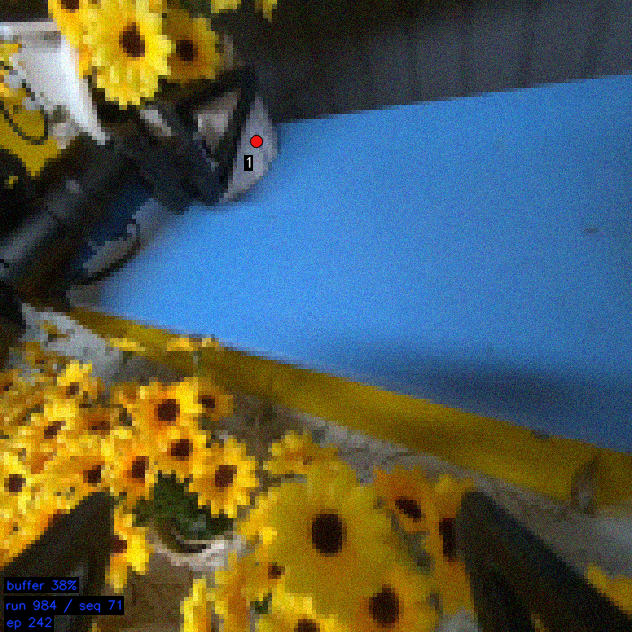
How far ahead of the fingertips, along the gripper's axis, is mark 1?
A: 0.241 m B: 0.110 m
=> A
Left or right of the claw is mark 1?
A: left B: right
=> A
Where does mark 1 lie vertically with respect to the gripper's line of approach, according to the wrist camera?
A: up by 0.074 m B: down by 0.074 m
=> A
